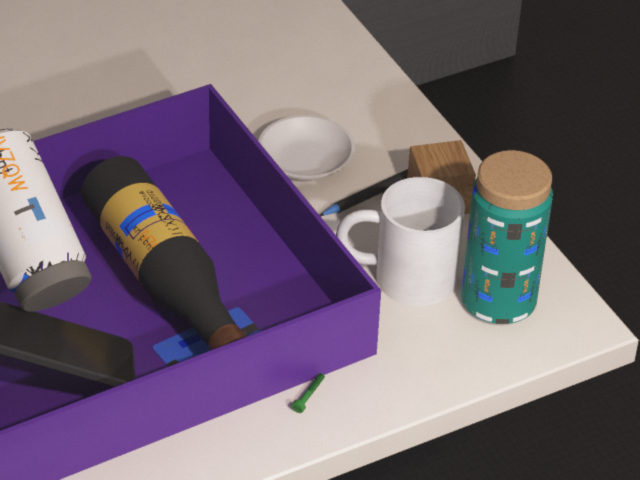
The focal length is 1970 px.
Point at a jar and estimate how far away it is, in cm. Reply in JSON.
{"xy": [506, 237], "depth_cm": 159.2}
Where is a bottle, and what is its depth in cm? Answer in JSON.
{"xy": [158, 247], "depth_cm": 163.7}
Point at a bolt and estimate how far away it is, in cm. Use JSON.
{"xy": [301, 402], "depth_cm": 158.2}
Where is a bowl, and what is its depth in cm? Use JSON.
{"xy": [308, 146], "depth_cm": 182.4}
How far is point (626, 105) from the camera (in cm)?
315.6
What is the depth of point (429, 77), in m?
3.17
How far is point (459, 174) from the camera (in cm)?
173.5
